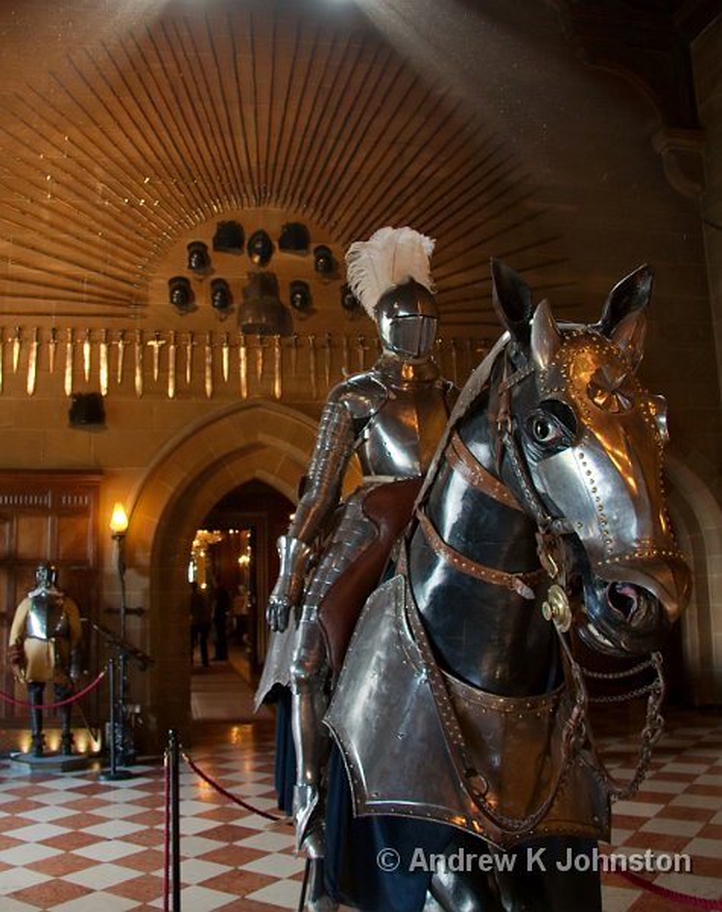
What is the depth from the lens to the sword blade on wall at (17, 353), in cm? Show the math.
Edge pixels: (17, 327), (17, 372)
True size parallel to the image plane ≈ 37.6 cm
Apparent size = 372 − 327 = 45 px
Focal length ≈ 830 px
Distance = focal length × true size / apparent size = 830 × 37.6 / 45 = 693.5 cm
